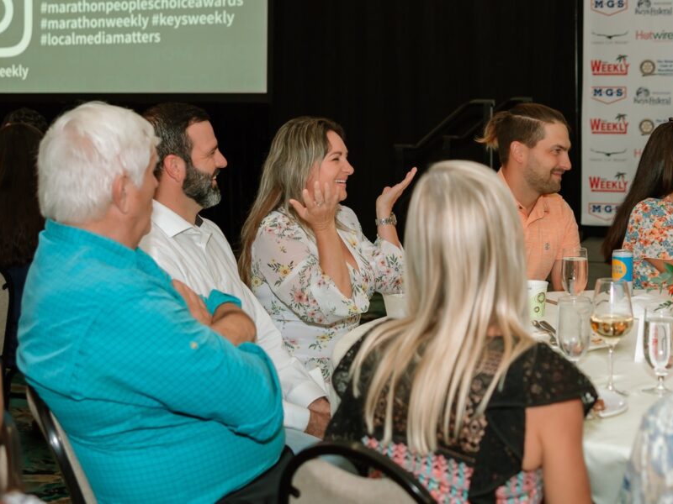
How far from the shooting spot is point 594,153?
248 inches

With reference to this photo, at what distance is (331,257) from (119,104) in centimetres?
462

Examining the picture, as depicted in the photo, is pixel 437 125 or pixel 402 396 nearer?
pixel 402 396

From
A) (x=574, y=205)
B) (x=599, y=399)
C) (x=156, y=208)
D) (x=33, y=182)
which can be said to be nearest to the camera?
(x=599, y=399)

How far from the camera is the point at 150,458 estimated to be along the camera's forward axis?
1.80 metres

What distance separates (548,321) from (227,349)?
1112mm

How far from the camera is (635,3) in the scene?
605cm

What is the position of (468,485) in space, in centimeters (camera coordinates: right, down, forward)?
(21, 37, 145)

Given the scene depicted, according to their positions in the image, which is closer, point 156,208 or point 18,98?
point 156,208

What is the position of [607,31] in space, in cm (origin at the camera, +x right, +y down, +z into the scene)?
(184, -150, 617)

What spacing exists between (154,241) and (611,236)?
1893 mm

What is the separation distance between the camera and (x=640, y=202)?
11.4 feet

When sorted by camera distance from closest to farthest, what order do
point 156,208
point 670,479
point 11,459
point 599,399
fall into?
point 670,479 → point 11,459 → point 599,399 → point 156,208

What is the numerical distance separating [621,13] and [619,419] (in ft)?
16.3

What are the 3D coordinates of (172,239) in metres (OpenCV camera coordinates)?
(-0.47, -0.04, 2.63)

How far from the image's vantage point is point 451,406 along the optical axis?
1.41m

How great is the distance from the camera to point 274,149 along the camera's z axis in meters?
3.06

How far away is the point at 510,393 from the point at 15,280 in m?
2.85

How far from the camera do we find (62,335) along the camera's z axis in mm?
1673

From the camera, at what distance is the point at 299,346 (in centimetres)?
290

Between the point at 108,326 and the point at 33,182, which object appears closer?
the point at 108,326

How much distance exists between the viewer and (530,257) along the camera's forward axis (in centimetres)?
351

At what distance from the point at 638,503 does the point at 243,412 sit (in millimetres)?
809
